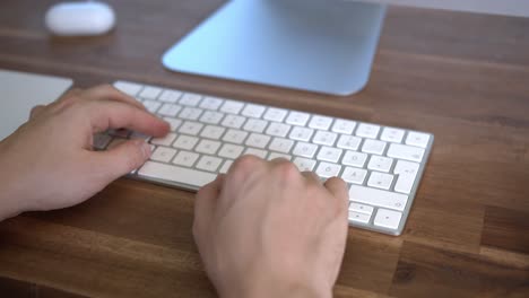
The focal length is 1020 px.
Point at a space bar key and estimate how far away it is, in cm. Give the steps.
Pixel: (175, 174)
Opposite edges: (140, 168), (213, 180)
Size in the image = sqrt((213 - 140)^2 + (180 - 168)^2) = 74 px
Real size ≈ 6.1 cm
Distance from the camera = focal length * real size / size in the image = 1020 * 6.1 / 74 = 84.1 cm
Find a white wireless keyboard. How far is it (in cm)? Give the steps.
Pixel: (280, 136)
Opposite edges: (97, 136), (419, 176)
Size in the image = sqrt((419 - 97)^2 + (176 - 136)^2) = 324 px
Real size ≈ 27.6 cm
Distance from the camera = focal length * real size / size in the image = 1020 * 27.6 / 324 = 86.9 cm
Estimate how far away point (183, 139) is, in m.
0.884
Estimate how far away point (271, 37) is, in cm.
105.2
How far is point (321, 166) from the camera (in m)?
0.838
